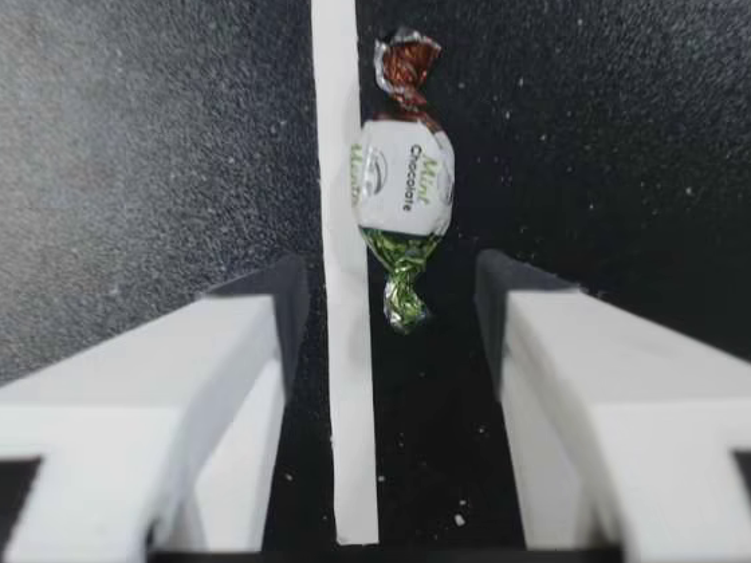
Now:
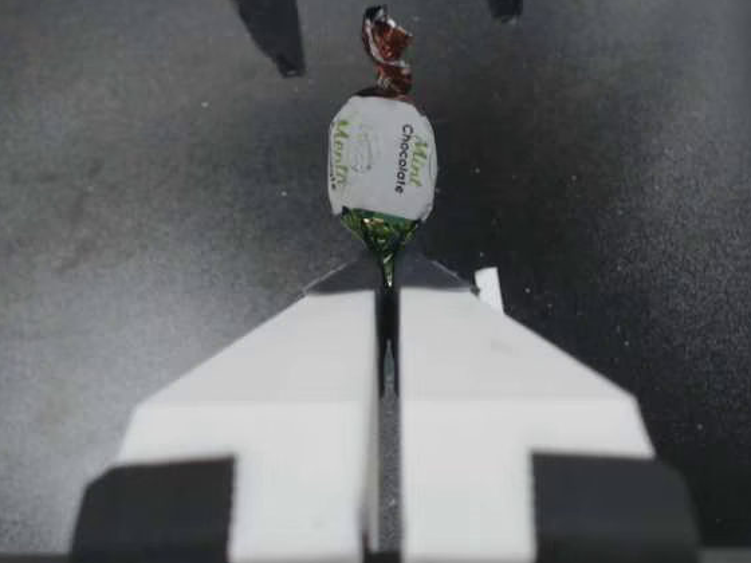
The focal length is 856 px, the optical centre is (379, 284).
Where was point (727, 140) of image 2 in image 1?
out of view
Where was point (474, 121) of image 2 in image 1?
out of view
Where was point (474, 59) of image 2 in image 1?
out of view
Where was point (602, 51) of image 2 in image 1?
out of view
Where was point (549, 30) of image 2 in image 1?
out of view
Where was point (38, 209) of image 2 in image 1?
out of view
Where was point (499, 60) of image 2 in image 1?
out of view
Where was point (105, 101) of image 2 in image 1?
out of view
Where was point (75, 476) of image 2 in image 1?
out of view
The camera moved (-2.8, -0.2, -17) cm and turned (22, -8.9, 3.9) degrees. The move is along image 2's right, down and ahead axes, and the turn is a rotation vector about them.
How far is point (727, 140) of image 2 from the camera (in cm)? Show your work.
Match in image 1: out of view, so can't triangulate
Depth ≈ 36.2 cm
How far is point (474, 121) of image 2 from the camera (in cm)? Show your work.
Match in image 1: out of view, so can't triangulate
Depth ≈ 38.8 cm
